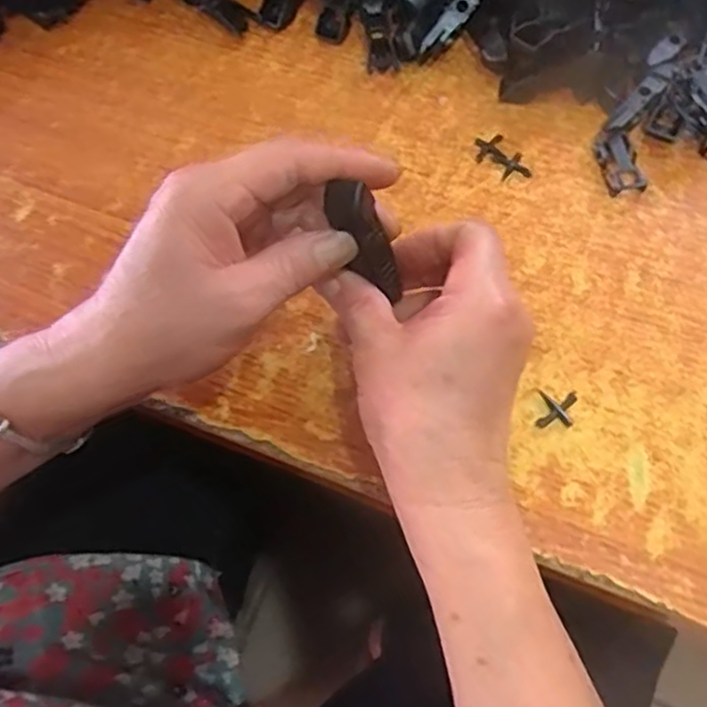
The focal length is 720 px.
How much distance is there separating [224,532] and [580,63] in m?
0.409

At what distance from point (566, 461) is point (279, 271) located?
15.6 cm

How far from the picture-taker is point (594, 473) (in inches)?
12.77

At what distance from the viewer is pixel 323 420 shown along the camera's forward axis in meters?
0.347

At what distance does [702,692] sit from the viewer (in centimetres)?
80.3

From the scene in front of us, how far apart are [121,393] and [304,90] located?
0.237 m

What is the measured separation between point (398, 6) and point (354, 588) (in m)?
0.659

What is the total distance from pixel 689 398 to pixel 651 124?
0.546ft

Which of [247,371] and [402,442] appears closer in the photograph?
[402,442]

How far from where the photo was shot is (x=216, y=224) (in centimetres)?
28.2

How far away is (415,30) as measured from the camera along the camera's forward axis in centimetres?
41.3

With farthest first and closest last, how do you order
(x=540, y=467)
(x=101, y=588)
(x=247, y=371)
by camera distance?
(x=101, y=588) → (x=247, y=371) → (x=540, y=467)

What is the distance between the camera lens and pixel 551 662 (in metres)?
0.260

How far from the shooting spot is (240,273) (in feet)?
0.939

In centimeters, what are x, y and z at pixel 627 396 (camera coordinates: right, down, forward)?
(13.1, 2.1, 33.6)

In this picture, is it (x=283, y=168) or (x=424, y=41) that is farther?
(x=424, y=41)

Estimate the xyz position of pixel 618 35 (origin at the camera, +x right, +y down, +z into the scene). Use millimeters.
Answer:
(152, -183, 388)

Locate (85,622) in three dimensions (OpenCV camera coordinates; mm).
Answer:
(-165, 165, 478)

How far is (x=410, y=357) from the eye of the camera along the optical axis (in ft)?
0.933

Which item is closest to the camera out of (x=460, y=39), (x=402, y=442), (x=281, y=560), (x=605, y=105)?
(x=402, y=442)

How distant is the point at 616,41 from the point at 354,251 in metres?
0.215

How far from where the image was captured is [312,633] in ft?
2.873
